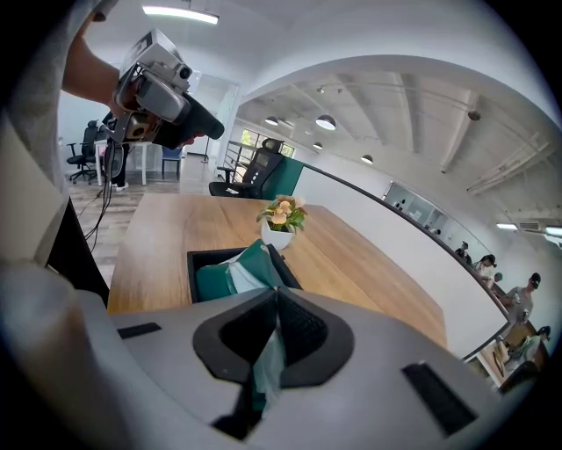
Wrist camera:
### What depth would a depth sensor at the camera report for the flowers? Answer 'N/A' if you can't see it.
Approx. 0.29 m.

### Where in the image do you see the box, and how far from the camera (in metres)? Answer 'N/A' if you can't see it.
(200, 257), 0.15 m

